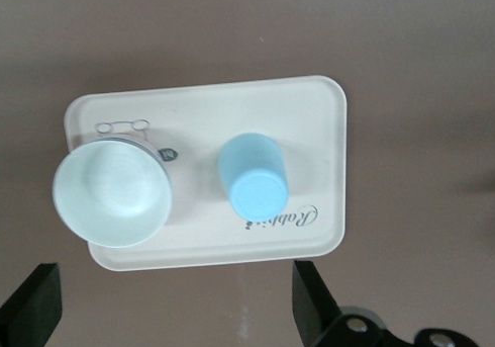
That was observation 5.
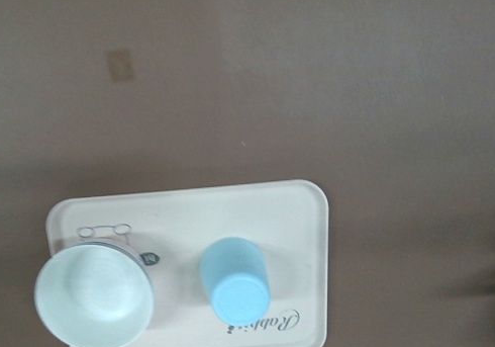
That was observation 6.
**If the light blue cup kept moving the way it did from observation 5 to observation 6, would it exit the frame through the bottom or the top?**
the bottom

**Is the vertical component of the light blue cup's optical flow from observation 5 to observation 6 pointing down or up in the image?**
down

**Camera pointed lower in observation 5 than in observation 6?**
yes

